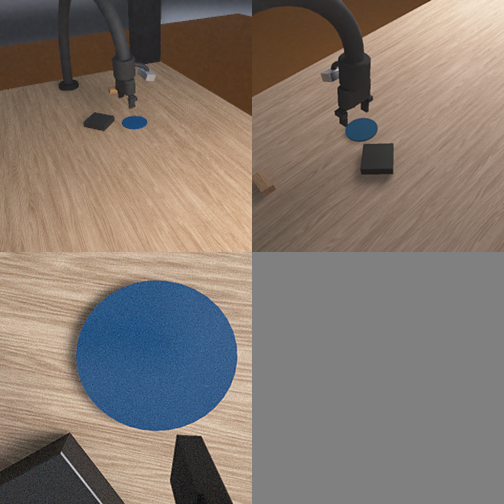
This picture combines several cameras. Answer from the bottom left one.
As seen by the hand camera, should the hand move up or down to line up on the box?
Down
Need the left-right offset of the box wrt the fingertips. Report lengths in centimetres.
2.3 cm to the left
How far in the gripper's pointing direction does the box lie beyond the fingertips? Report lengths in centimetres.
4.9 cm
